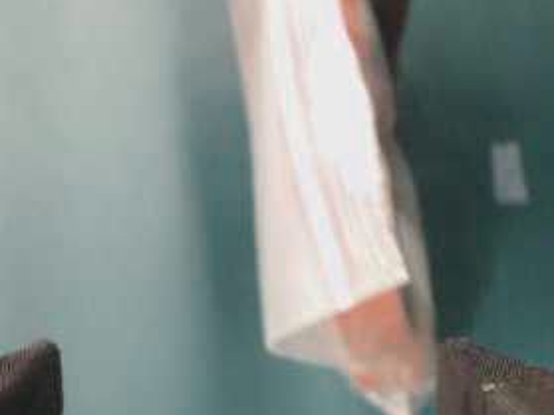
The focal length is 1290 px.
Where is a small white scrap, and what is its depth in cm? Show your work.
Pixel: (507, 173)
Edges: (502, 141), (513, 206)
Span in pixels = √((513 − 502)² + (206 − 141)²) = 66 px
Real span ≈ 2.1 cm
Distance = focal length × real span / span in pixels = 1290 × 2.1 / 66 = 41.0 cm
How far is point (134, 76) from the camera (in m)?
0.419
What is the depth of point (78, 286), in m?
0.406
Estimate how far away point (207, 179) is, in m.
0.406
